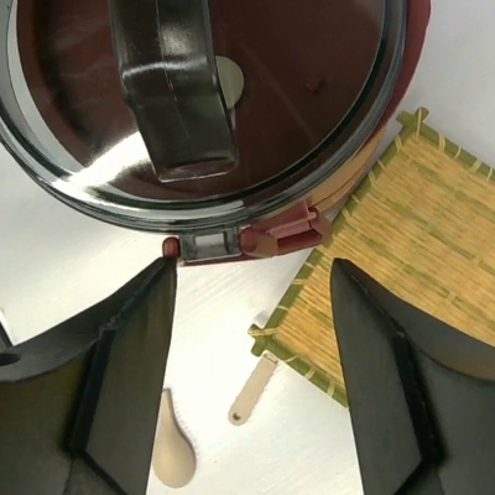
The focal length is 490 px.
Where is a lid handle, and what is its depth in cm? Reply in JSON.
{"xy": [160, 21], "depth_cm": 11.4}
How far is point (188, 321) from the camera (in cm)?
39.3
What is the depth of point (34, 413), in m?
0.057
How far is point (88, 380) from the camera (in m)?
0.074
